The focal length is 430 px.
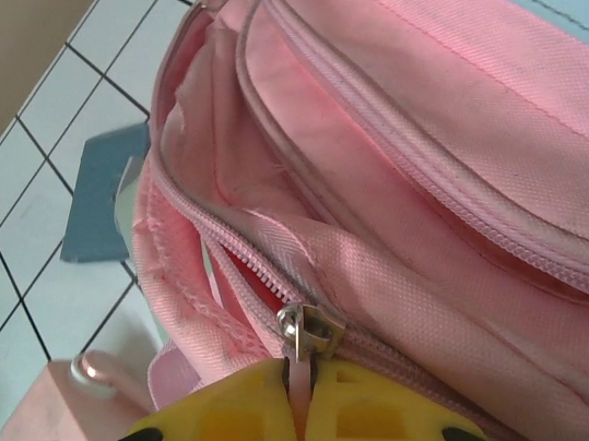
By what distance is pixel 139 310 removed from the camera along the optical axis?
0.306 metres

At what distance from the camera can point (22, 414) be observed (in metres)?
0.251

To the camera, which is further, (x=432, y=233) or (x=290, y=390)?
(x=432, y=233)

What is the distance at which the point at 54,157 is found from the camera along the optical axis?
0.420 m

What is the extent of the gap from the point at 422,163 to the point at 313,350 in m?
0.064

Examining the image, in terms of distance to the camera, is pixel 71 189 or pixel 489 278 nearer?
pixel 489 278

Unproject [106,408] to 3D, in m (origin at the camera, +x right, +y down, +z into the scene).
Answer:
(-0.112, 0.112, 0.252)

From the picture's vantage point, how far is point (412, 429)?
0.062 metres

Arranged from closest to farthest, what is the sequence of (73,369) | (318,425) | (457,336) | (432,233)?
(318,425) → (457,336) → (432,233) → (73,369)

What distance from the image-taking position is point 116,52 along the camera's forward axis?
42.0cm

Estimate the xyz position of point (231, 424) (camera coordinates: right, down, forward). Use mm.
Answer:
(-10, 33, 69)

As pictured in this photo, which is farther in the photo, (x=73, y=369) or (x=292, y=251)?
(x=73, y=369)

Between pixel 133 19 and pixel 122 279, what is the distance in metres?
0.266

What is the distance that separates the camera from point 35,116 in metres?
0.463

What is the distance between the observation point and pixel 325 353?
9.0 centimetres

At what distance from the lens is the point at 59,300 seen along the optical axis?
352 millimetres

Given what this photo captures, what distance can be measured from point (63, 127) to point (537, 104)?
43.3 centimetres

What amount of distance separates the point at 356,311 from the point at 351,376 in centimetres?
2.3

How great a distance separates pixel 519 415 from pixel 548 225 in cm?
4.5

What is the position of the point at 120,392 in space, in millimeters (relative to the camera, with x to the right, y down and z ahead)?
(-109, 108, 266)

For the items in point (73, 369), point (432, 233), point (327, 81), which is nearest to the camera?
point (432, 233)

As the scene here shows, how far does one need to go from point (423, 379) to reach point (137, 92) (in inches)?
14.36

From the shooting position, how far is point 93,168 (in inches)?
13.71
